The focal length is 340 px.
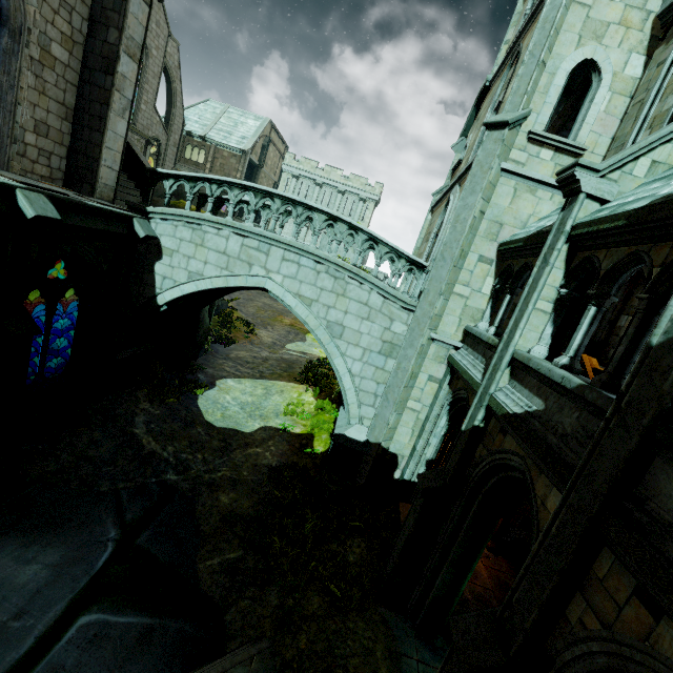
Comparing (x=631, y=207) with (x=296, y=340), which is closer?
(x=631, y=207)

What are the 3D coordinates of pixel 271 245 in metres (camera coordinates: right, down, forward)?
(-1.93, -2.71, 10.04)

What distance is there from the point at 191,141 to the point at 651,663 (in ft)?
179

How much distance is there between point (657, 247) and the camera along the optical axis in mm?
4203

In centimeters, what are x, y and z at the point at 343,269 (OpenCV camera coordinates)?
(20, -196, 987)

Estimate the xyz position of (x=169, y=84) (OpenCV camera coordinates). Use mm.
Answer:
(-16732, -25283, 33781)

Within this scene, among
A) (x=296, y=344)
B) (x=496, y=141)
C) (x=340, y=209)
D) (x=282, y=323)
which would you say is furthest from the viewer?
(x=340, y=209)

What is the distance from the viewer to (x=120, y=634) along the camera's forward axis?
577cm

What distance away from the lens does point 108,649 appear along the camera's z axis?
18.1 ft

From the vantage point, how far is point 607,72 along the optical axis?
26.9ft

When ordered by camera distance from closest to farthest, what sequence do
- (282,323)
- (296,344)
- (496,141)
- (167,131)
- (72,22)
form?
(496,141)
(72,22)
(296,344)
(282,323)
(167,131)

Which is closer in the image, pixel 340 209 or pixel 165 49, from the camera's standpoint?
pixel 165 49

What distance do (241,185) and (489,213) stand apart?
7094 millimetres

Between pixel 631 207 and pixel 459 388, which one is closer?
pixel 631 207

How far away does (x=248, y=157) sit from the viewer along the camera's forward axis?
44.0 meters

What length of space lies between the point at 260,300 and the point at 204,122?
91.4 ft

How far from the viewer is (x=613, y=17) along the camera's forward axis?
8.01 m

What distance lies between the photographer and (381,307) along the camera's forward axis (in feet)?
32.9

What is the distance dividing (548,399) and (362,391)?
6.04 meters

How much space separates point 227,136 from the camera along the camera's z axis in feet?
145

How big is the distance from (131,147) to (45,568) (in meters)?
13.1

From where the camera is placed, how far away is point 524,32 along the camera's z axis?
407 inches

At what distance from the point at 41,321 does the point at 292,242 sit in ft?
38.1
